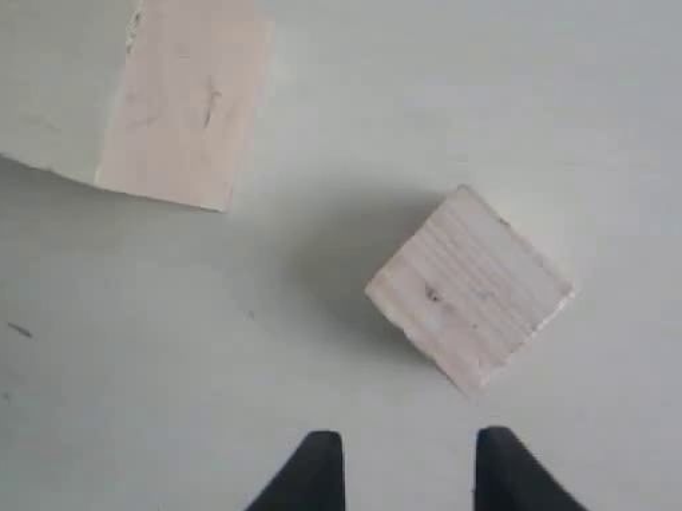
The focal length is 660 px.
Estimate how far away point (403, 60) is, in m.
0.263
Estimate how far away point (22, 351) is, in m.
0.311
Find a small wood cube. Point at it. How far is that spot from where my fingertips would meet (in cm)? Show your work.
Where the fingertips would meet: at (410, 481), depth: about 12.0 cm
Small wood cube: at (467, 288), depth: about 21.1 cm
Ahead = object depth - fingertip depth = 21.1 - 12.0 = 9.1 cm
Right of the fingertips: about 1.9 cm
Down from the fingertips: about -3.6 cm
Distance = sqrt(ahead^2 + right^2 + down^2) = sqrt(9.1^2 + 1.9^2 + (-3.6)^2) = 10.0 cm
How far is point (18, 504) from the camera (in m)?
0.315
